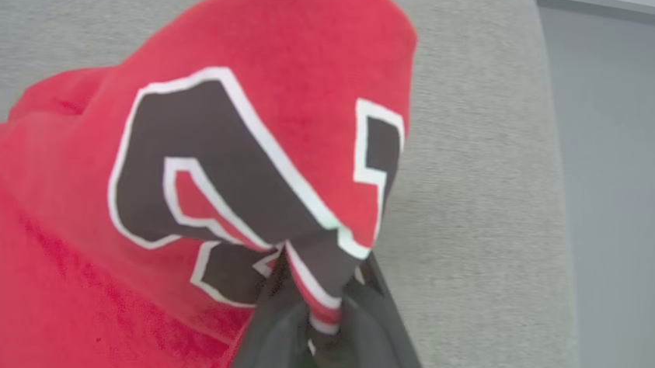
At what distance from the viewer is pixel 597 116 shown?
2.180 feet

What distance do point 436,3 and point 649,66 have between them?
2.282ft

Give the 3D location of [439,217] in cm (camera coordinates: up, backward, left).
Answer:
(-2.1, -24.7, -7.0)

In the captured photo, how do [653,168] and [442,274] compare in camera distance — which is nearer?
[442,274]

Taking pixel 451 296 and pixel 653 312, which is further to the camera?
pixel 653 312

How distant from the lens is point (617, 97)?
680mm

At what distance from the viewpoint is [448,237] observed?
0.246m

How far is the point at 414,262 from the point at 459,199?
50 mm

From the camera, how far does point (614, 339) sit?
579mm

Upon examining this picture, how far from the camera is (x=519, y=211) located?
25.2 centimetres

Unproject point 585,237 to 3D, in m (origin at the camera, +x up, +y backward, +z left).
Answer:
(-0.084, -0.615, -0.404)

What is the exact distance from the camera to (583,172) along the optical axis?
2.089 feet

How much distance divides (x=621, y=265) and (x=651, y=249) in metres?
0.064

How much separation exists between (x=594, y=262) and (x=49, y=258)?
27.60 inches

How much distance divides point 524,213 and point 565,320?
69 mm

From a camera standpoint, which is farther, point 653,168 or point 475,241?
point 653,168

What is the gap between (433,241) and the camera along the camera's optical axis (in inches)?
9.64

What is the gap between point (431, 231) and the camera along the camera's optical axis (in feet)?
0.807

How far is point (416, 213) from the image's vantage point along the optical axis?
24.6 centimetres

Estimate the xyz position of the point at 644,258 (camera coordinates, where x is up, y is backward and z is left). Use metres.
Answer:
(-0.119, -0.618, -0.501)

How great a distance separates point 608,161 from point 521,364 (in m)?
0.563
